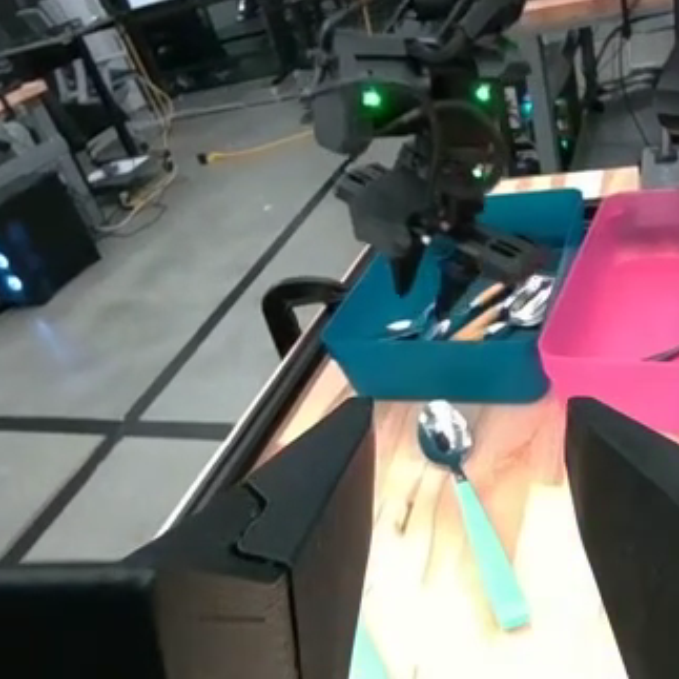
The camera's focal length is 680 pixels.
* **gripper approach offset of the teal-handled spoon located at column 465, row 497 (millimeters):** 288
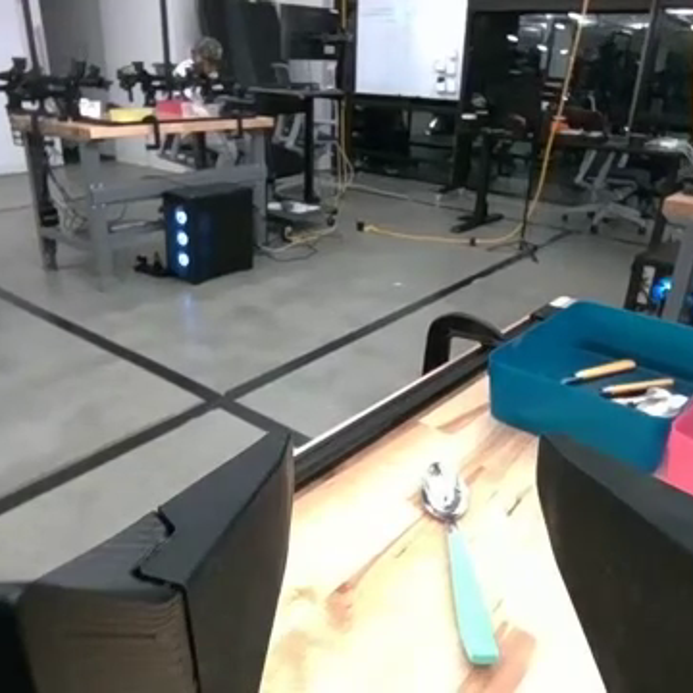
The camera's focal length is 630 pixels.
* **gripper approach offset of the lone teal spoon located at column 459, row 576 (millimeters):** 255
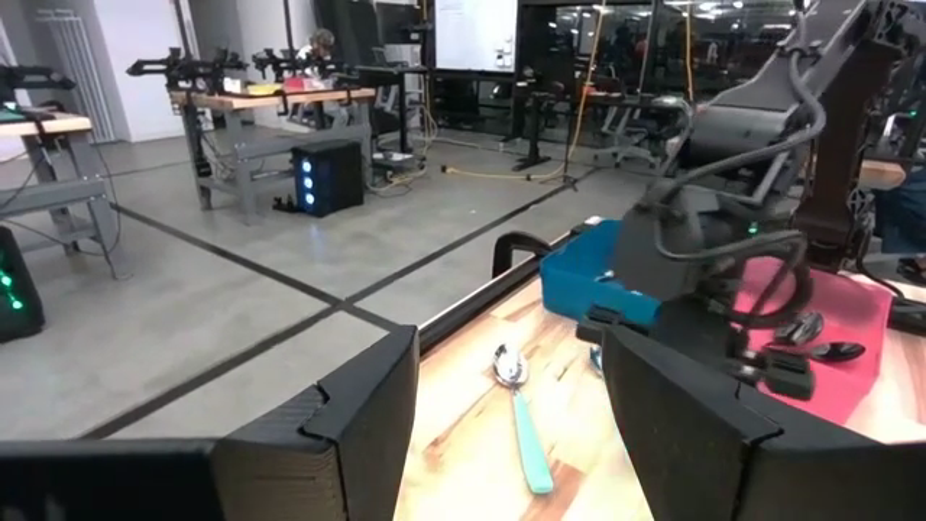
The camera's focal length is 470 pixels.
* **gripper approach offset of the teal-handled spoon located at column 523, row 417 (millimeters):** 273
